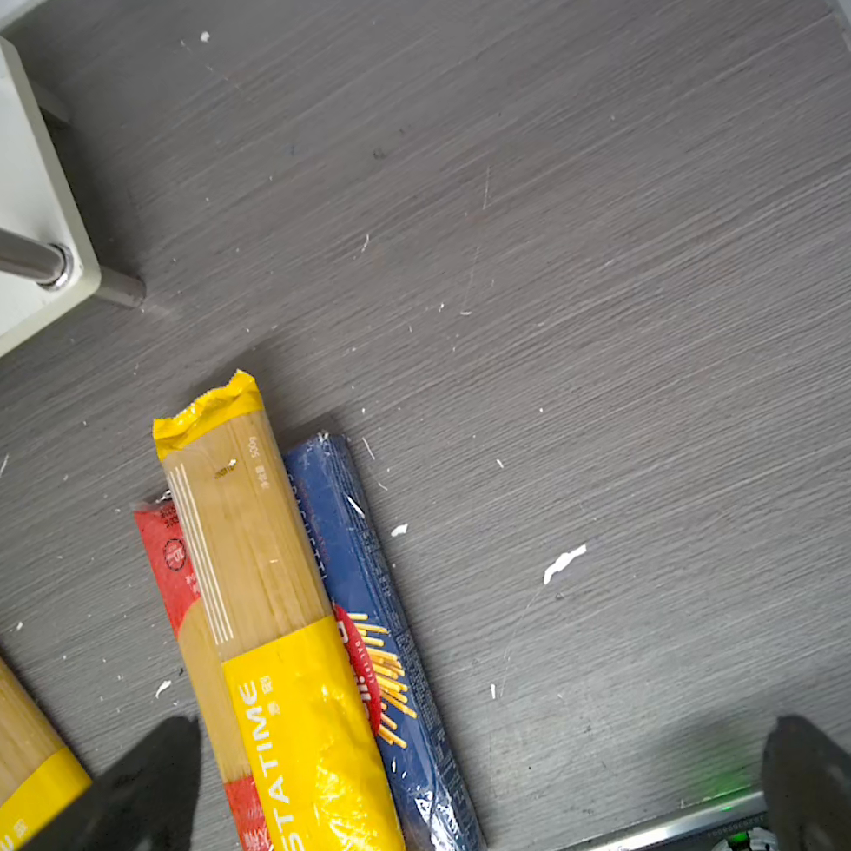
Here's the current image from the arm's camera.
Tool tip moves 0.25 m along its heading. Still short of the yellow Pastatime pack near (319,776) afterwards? no
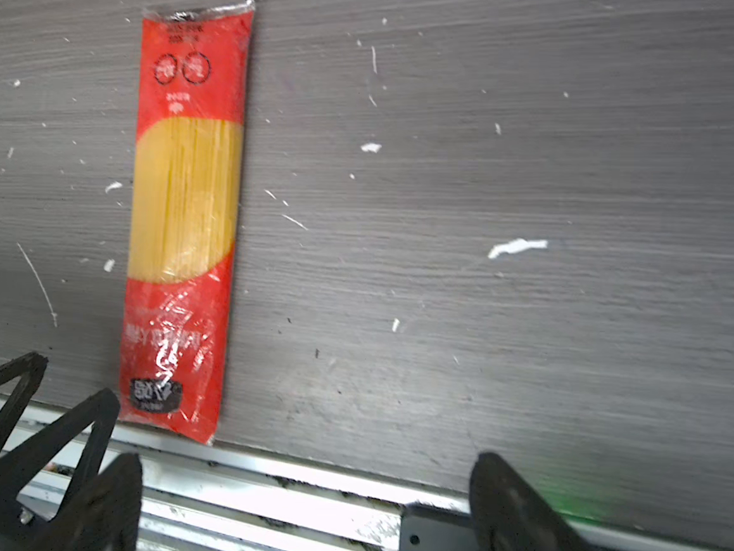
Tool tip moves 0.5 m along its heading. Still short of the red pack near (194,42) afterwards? no
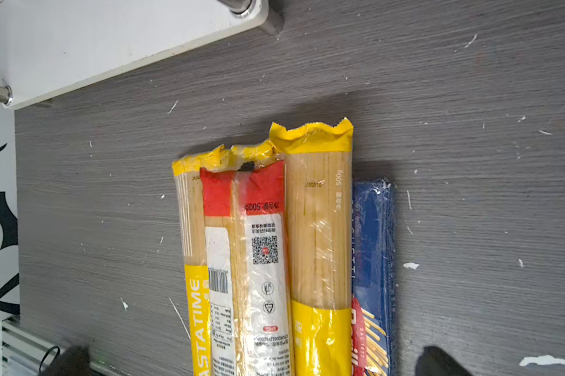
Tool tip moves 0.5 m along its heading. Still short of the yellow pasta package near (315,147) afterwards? no
